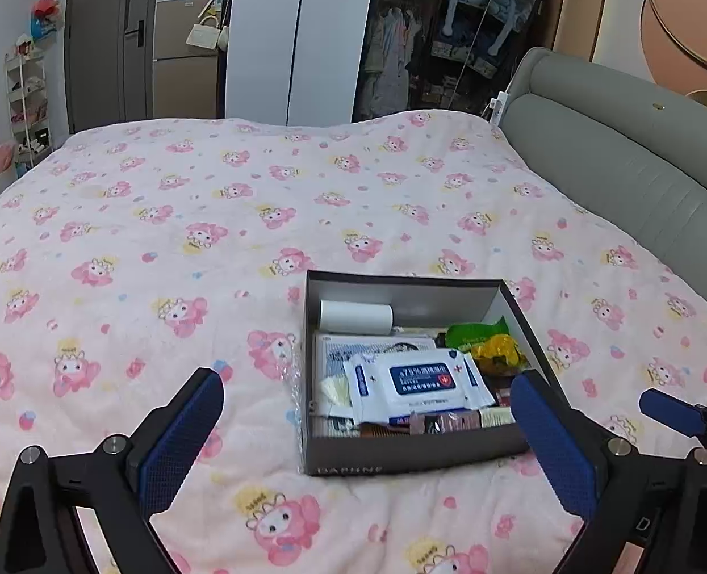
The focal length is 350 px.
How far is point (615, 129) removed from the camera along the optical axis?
81.2 centimetres

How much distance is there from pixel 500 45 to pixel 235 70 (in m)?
1.634

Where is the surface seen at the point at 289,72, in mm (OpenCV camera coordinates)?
(-378, -1223, 1705)

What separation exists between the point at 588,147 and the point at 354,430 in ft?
3.593

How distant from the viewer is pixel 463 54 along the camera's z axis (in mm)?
1717

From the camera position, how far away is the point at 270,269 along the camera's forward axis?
0.596 meters

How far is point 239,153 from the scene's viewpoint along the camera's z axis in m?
0.935

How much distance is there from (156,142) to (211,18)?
1198 mm

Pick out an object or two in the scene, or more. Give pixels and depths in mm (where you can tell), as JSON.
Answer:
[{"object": "white wipes pack", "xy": [414, 379], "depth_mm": 394}, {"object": "door", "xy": [111, 27], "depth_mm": 1550}, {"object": "pink cartoon-print bedspread", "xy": [139, 254], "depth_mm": 570}, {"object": "wardrobe", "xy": [423, 16], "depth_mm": 1583}, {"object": "shelf rack", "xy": [28, 101]}, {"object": "dark open box", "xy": [411, 451], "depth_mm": 323}]

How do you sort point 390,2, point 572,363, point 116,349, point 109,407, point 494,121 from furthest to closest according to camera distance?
point 390,2
point 494,121
point 572,363
point 116,349
point 109,407

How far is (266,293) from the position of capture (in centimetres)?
54.5

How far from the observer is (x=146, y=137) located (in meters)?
0.960

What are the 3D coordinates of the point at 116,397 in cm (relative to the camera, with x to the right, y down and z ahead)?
(-30.7, 14.5, 35.9)

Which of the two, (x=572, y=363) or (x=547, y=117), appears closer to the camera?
(x=572, y=363)

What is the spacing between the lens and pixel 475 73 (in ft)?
5.900

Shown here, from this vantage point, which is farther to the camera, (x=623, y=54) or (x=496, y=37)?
(x=496, y=37)

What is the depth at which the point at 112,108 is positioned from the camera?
198.0cm

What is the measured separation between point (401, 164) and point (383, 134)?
177mm
